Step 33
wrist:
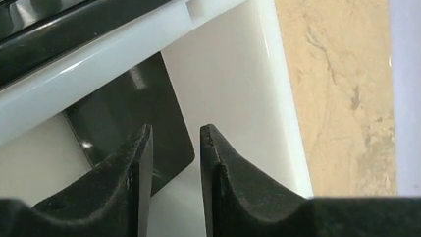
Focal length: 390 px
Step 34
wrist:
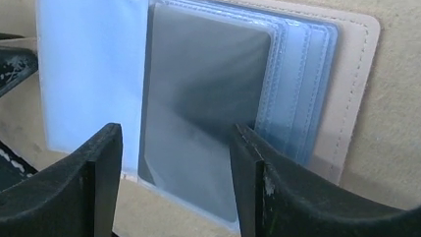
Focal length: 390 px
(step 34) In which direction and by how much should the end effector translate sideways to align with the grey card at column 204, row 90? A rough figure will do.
right 1 centimeter
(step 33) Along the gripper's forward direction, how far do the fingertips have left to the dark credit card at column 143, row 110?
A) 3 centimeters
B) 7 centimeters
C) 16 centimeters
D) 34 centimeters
A
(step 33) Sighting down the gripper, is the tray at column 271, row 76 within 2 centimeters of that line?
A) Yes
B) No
B
